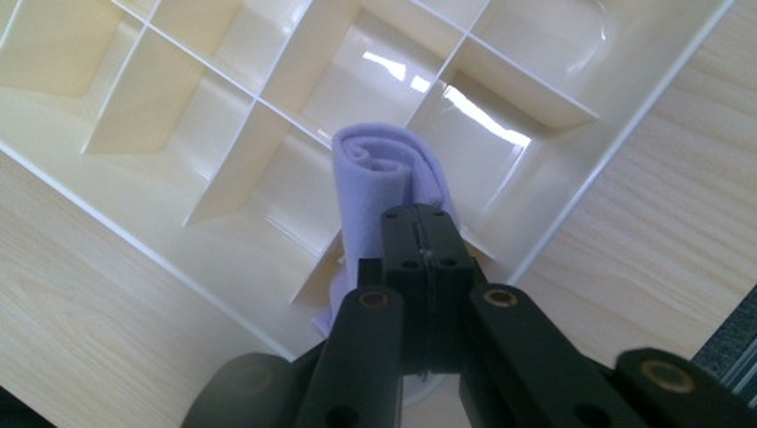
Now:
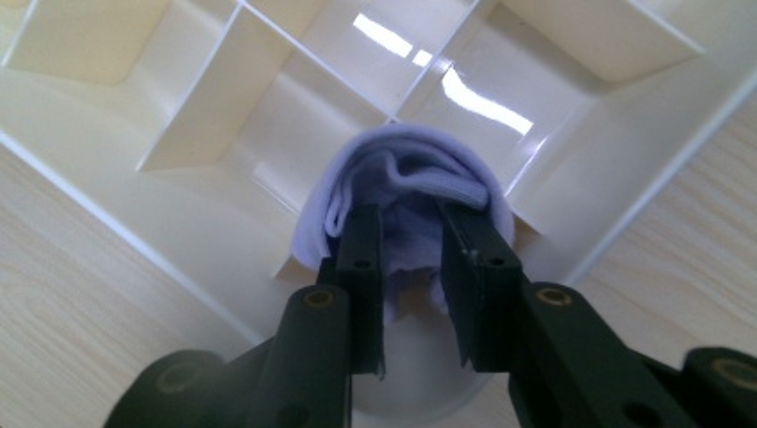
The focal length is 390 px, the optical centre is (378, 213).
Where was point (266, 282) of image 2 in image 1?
[286, 306]
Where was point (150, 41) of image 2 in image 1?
[182, 113]
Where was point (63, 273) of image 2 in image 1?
[117, 304]
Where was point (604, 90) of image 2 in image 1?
[549, 134]
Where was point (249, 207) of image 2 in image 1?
[268, 244]
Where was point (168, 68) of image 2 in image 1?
[197, 134]
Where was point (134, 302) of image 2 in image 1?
[176, 325]
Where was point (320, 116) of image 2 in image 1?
[321, 167]
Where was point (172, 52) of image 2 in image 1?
[200, 121]
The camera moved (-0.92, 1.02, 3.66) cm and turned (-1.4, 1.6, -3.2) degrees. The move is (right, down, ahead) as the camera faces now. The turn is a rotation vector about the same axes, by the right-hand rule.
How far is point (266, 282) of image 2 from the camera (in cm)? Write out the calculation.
Same point in image 1: (286, 306)
Lens distortion: small
Without the rotation = (286, 306) rotated by (1.4, -1.6, 3.2) degrees = (270, 291)
Parallax in y = 291 − 282 = 9 px, too small to triangulate
Estimated depth ≈ 12.1 cm
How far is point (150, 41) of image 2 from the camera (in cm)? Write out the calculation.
Same point in image 1: (182, 113)
Lens distortion: small
Without the rotation = (182, 113) rotated by (1.4, -1.6, 3.2) degrees = (173, 90)
Parallax in y = 90 − 41 = 49 px
Pixels from centre = 90 − 213 = -123 px
Depth = (focal length × move down − pixels from centre × move ahead) ÷ parallax = (390 × 1.02 − (-123) × 3.66) ÷ 49 = (397.8 − (-450.18)) ÷ 49 = 847.98 ÷ 49 = 17.3 cm
